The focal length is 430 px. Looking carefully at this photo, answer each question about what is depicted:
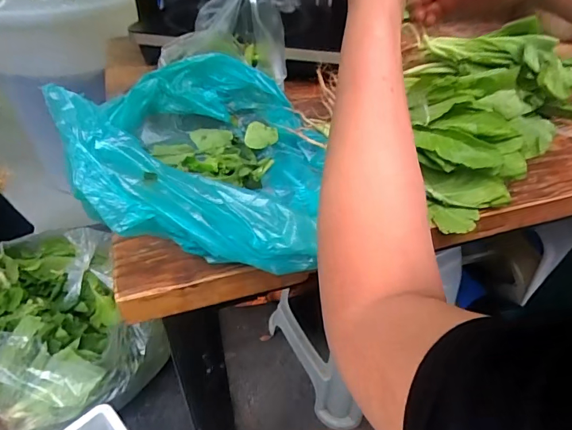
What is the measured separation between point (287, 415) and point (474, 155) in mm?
819

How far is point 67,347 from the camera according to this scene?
78.2 centimetres

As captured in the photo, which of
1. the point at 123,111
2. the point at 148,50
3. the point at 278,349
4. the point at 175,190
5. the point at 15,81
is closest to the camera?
the point at 175,190

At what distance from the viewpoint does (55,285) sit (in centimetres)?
92.4

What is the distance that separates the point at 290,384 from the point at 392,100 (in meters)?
0.94

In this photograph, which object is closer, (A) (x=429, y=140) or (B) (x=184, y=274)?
(B) (x=184, y=274)

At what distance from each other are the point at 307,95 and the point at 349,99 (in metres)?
0.45

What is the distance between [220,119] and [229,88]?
0.136ft

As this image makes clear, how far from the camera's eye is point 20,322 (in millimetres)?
760

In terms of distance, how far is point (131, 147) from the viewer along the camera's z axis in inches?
12.41

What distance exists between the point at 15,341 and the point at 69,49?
0.90 meters

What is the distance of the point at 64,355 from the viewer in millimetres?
763

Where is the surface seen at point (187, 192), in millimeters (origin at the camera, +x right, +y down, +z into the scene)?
(-78, -17, 335)

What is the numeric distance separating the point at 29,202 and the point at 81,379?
1.23m

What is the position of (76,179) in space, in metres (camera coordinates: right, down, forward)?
(-0.146, -0.025, 0.296)

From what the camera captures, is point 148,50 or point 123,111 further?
point 148,50

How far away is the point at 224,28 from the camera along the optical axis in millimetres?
595

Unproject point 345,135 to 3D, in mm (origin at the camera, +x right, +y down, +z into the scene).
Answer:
(38, -50, 269)

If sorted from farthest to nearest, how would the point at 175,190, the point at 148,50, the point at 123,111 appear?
the point at 148,50 → the point at 123,111 → the point at 175,190

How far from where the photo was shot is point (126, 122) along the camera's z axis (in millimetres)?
537

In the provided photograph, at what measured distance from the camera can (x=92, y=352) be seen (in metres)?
0.79

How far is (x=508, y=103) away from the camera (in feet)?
1.71

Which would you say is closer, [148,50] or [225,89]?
[225,89]
